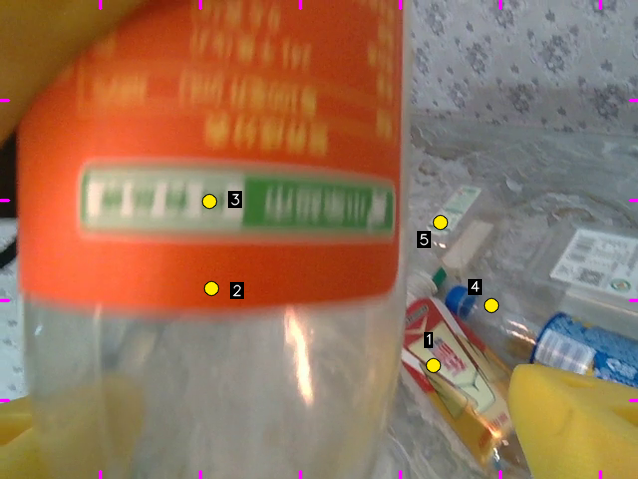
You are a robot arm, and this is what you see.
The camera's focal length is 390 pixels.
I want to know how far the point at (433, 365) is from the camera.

approximately 31 centimeters

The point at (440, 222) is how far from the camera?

approximately 43 centimeters

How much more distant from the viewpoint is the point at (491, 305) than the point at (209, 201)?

approximately 36 centimeters

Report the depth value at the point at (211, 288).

approximately 4 centimeters

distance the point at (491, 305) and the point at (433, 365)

approximately 12 centimeters

